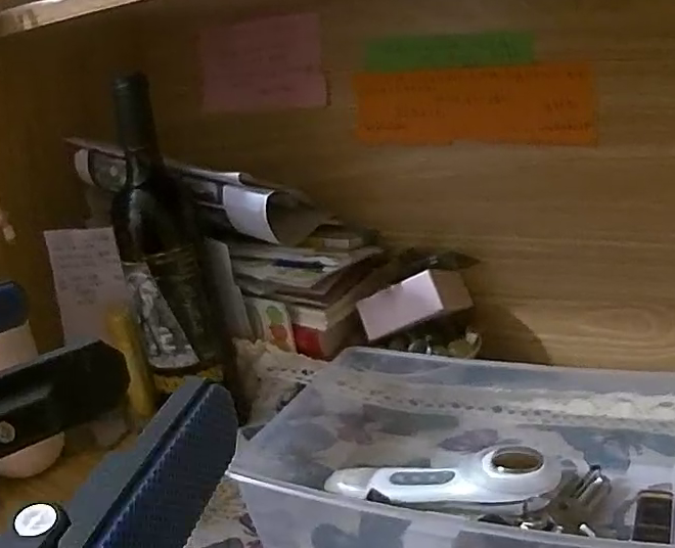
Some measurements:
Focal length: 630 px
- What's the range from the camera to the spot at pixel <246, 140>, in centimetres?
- 61.9 centimetres
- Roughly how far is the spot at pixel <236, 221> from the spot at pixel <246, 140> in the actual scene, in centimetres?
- 14.8 centimetres
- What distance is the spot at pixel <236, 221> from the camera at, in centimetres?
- 50.2 centimetres
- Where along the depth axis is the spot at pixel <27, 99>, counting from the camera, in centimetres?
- 51.6 centimetres
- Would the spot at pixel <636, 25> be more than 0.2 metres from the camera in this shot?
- yes
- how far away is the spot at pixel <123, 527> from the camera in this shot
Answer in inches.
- 3.2 inches
